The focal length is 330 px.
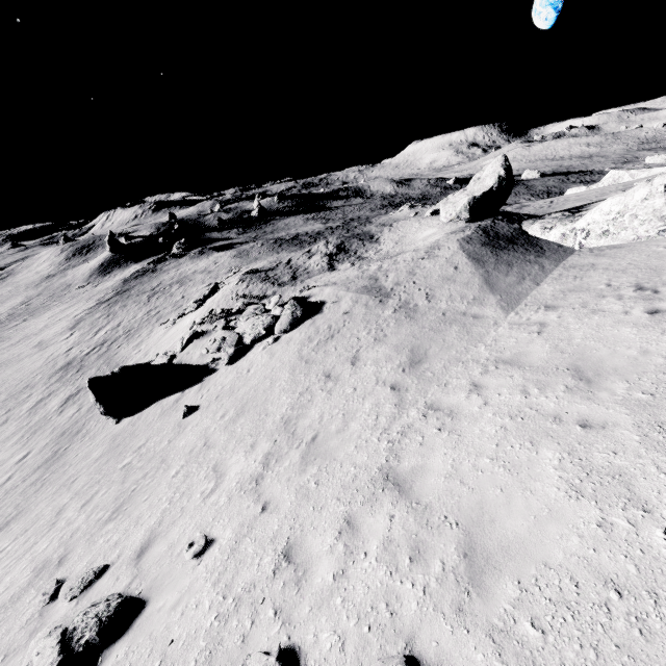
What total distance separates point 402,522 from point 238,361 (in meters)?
11.2

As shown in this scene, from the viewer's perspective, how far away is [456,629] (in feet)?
12.1

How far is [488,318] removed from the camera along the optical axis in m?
10.5

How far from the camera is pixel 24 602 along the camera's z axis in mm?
7562

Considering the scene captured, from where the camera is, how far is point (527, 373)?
23.8 feet

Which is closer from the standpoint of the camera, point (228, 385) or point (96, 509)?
point (96, 509)

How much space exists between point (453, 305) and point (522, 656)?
9.77 meters

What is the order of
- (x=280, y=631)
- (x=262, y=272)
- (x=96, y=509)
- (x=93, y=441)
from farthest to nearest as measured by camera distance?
(x=262, y=272) → (x=93, y=441) → (x=96, y=509) → (x=280, y=631)

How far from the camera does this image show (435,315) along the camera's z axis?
1156 centimetres

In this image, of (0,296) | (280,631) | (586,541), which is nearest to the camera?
(586,541)

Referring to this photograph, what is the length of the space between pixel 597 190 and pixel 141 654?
143ft

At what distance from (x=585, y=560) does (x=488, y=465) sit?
1785mm

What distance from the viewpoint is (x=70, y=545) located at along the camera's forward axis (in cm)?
874

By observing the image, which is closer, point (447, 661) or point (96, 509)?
point (447, 661)

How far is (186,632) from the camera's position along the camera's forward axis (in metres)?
5.17

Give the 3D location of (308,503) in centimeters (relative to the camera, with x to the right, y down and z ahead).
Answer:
(-48, 334, 654)

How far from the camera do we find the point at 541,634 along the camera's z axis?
3322 millimetres

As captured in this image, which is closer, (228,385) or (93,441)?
(228,385)

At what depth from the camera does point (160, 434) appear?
12461 millimetres

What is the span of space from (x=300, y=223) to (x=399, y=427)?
76.0 metres

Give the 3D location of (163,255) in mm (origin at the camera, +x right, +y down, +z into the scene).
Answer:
(-28676, -13147, 56469)

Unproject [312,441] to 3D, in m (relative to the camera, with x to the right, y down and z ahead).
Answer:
(-0.50, 2.68, 8.20)

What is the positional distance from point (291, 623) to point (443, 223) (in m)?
23.4
